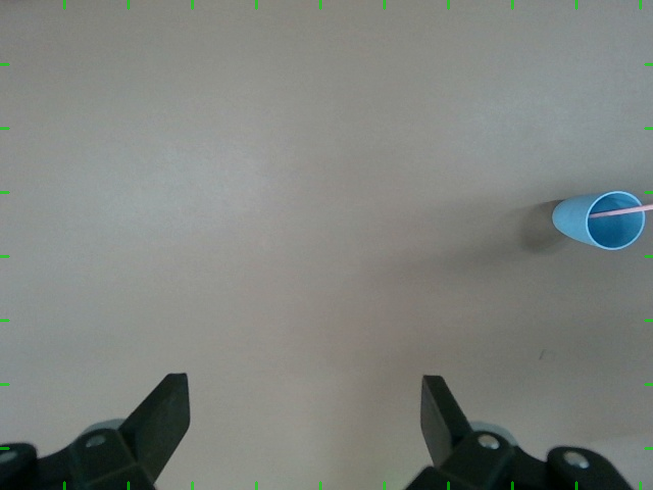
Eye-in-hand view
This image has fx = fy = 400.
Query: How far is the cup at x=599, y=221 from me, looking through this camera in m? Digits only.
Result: 0.600
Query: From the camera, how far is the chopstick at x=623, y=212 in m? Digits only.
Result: 0.537
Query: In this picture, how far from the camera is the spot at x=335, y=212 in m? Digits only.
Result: 0.621
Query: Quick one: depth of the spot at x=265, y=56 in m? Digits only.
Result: 0.587
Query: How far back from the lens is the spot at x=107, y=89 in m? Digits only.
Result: 0.594
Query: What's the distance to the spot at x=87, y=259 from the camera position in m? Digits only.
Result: 0.633
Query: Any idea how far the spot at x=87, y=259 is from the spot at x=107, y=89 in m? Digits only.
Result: 0.266
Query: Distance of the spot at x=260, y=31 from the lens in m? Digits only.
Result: 0.582
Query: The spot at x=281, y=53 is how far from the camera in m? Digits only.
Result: 0.587
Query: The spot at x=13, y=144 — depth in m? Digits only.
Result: 0.607
